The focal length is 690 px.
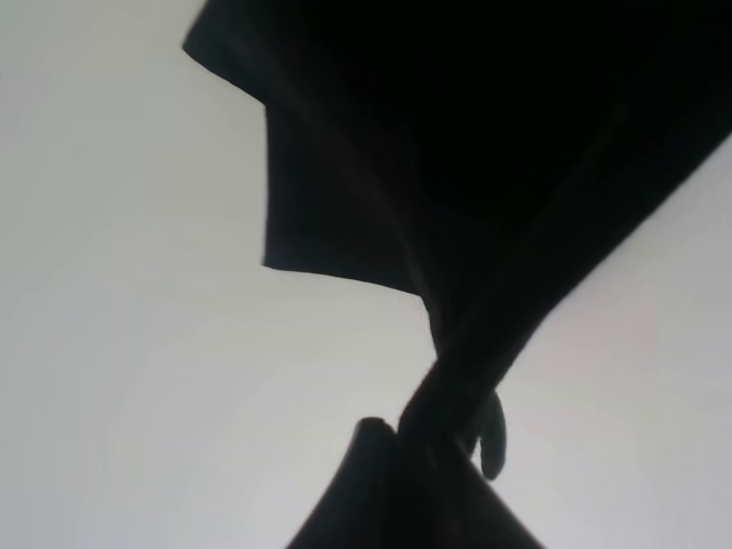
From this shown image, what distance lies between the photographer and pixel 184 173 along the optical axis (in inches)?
12.61

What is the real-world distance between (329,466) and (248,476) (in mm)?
46

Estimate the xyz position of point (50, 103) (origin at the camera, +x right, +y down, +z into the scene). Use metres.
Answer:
(-0.154, -0.084, 0.336)

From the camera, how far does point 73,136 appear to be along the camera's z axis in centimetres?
33.6

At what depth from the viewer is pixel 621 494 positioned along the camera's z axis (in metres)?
0.29

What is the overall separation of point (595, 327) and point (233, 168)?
0.17 metres

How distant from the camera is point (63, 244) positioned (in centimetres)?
35.2

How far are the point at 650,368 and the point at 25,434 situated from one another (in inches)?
12.97

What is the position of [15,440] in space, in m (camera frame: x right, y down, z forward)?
(-0.202, 0.092, 0.396)

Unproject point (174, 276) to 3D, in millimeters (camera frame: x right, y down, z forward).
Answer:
(-95, -1, 335)

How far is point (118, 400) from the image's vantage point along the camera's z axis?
0.36m

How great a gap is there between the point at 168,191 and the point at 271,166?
5.6 centimetres

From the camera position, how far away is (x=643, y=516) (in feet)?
0.94

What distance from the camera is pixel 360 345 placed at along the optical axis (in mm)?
311

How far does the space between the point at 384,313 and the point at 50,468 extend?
0.736ft

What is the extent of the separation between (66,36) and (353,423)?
22.4 cm

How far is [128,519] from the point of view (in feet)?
1.25

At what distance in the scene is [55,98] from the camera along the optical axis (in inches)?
13.16
